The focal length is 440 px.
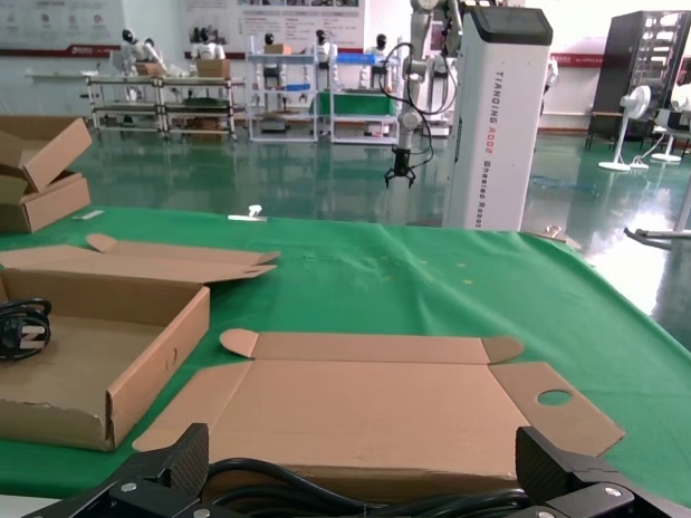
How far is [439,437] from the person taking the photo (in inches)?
11.43

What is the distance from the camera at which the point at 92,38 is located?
4.752 metres

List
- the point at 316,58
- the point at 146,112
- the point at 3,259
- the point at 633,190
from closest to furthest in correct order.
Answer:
the point at 3,259 → the point at 633,190 → the point at 316,58 → the point at 146,112

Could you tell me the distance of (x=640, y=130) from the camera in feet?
14.506

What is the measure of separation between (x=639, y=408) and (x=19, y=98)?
629.4 centimetres

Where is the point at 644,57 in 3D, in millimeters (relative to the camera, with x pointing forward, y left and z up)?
(4018, -2798, 1886)

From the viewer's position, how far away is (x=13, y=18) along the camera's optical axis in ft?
15.336

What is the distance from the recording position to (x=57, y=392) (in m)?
0.372

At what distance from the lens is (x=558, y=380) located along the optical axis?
356 millimetres

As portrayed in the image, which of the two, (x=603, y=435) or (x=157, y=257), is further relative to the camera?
(x=157, y=257)

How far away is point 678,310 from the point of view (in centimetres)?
175.6

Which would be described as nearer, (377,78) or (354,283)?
(354,283)

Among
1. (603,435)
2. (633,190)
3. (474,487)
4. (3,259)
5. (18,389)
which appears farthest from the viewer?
(633,190)

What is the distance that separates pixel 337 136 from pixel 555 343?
415.0 centimetres

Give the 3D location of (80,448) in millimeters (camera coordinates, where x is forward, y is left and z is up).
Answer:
(315, 192, -137)

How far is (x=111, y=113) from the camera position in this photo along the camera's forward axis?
4796 mm

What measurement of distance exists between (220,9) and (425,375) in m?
5.284

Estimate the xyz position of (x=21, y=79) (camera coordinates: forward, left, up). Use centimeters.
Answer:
(483.5, 361.0, 200.0)

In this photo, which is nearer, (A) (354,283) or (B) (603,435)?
(B) (603,435)

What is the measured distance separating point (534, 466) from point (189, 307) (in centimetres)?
34.7

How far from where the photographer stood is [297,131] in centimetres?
459.6

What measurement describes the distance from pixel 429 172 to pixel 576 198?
1117mm

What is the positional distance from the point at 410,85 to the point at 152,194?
5.936 feet
